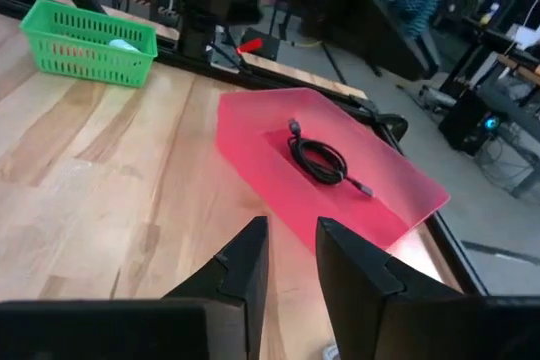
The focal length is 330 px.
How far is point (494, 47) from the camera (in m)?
3.263
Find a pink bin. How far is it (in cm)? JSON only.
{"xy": [381, 216], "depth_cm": 42.6}
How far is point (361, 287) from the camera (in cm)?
6.8
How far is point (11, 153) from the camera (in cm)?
30.1
